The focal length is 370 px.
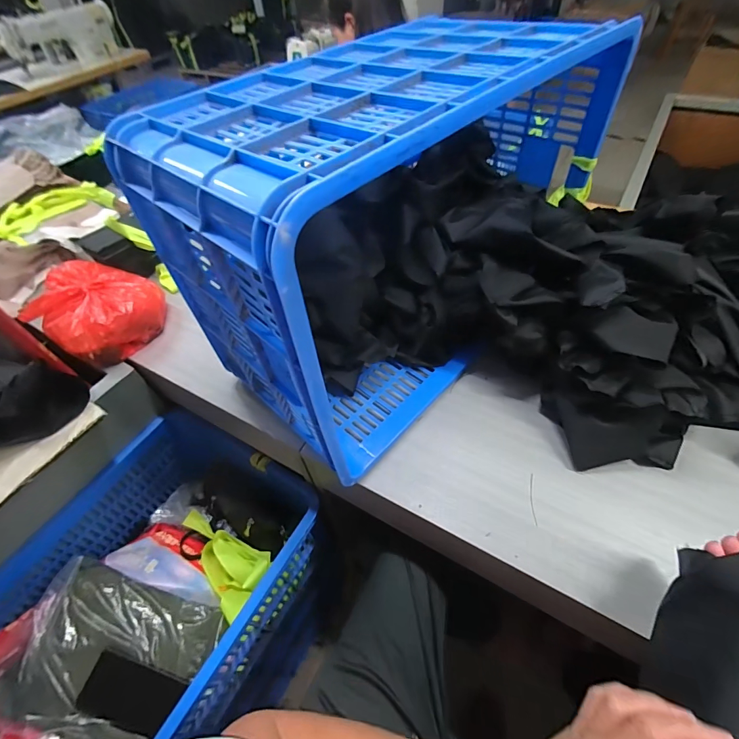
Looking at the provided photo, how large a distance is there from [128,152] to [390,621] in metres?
0.650

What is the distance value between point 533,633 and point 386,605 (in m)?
0.469

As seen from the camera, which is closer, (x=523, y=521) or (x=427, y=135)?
(x=427, y=135)

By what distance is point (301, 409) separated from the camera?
53.1cm

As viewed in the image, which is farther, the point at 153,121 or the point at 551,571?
the point at 551,571

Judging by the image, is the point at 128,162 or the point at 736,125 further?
the point at 736,125

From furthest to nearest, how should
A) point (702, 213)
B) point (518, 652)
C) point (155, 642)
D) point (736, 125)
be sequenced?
point (736, 125) → point (518, 652) → point (155, 642) → point (702, 213)

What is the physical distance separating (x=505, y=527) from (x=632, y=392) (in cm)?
23.6

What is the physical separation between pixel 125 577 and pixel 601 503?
812 millimetres

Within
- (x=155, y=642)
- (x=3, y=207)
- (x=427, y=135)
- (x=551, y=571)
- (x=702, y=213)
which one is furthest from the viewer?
(x=3, y=207)

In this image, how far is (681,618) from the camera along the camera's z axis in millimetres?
339

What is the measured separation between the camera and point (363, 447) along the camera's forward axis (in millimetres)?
556

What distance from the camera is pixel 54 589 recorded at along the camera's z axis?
2.112 feet

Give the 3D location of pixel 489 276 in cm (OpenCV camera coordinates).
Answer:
(18.0, -14.1, 56.4)

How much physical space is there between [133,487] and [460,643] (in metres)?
0.805

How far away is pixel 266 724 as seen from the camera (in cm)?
33.0

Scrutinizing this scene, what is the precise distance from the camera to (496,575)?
0.565 meters

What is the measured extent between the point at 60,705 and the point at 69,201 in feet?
3.724

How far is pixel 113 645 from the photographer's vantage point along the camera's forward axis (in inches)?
24.69

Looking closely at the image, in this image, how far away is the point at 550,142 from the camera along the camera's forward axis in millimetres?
612

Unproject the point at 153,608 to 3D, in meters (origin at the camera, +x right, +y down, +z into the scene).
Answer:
(-0.383, 0.423, 0.664)

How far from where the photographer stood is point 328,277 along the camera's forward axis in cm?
52.2

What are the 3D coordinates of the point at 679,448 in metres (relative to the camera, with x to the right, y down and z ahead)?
(0.432, 0.110, 0.528)
